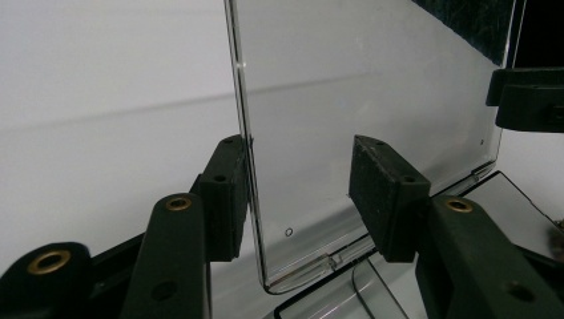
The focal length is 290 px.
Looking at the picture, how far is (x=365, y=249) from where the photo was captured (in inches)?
4.84

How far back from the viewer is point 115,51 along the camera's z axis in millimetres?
215

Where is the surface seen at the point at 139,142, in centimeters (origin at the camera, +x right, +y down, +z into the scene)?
(-8.7, -1.0, 17.5)

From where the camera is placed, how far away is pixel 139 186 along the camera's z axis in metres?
0.16

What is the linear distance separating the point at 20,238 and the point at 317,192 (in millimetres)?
134

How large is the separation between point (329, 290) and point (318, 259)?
0.155 ft

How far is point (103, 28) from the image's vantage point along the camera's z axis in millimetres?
226

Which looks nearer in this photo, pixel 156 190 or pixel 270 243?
pixel 270 243

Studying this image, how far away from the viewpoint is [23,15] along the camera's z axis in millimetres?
210

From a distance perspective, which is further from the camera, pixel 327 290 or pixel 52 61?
pixel 52 61

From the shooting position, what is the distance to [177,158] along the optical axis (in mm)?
176

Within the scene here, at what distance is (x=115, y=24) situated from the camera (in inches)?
9.19

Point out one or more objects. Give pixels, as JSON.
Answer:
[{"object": "lid", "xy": [371, 80]}]

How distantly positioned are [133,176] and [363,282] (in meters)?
0.14

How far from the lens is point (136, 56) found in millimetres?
219

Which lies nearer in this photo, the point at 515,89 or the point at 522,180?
the point at 515,89

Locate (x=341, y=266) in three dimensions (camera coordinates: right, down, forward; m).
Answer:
(0.024, 0.043, 0.116)

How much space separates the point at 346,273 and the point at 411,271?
0.05 m
